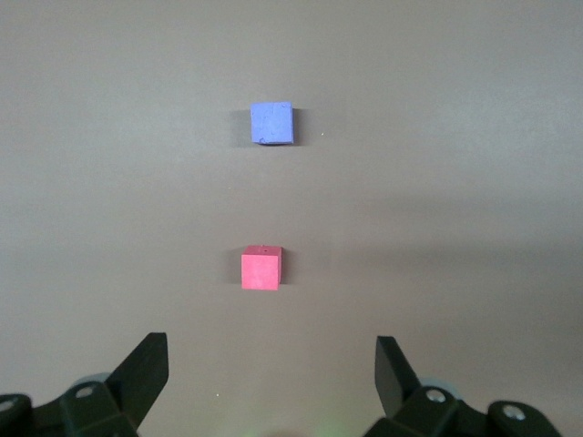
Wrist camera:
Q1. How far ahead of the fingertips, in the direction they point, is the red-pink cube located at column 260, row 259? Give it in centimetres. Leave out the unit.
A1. 40.7

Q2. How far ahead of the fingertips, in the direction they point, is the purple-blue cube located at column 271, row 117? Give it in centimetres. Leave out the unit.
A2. 38.4

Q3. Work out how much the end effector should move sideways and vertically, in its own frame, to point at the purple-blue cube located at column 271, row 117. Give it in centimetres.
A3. left 2.4, up 18.6

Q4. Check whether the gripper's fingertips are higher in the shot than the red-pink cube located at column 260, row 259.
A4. no

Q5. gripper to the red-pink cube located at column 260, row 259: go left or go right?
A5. left

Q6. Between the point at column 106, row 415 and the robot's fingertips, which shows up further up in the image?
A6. the robot's fingertips

